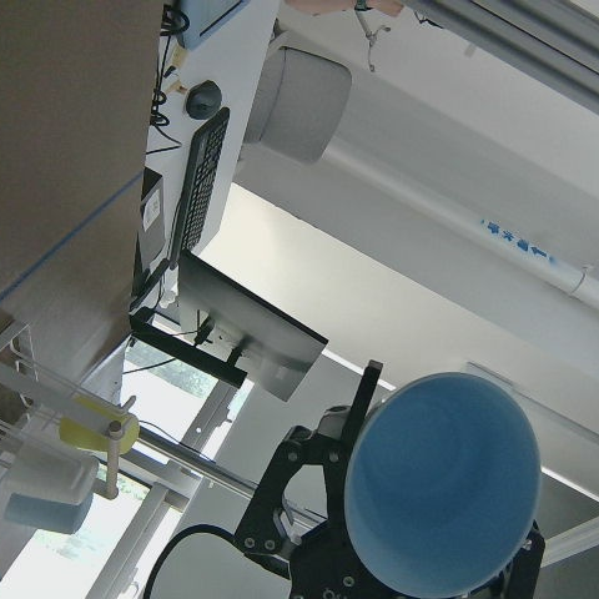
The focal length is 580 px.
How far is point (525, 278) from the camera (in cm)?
265.2
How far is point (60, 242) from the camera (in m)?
0.677
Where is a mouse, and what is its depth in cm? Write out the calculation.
Location: (204, 102)
Endpoints: (196, 86), (211, 116)
Size in the image = sqrt((211 - 196)**2 + (116 - 86)**2) = 34 px
Physical size ~ 6.2 cm
Depth = focal length * physical size / size in the image = 580 * 6.2 / 34 = 105.8 cm
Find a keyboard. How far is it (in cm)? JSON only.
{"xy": [209, 137], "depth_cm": 124.6}
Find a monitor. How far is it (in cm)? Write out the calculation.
Location: (247, 331)
Endpoints: (178, 290), (307, 371)
Size in the image = sqrt((307 - 178)**2 + (371 - 290)**2) = 152 px
Physical size ~ 31.2 cm
Depth = focal length * physical size / size in the image = 580 * 31.2 / 152 = 119.1 cm
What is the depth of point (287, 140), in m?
2.234
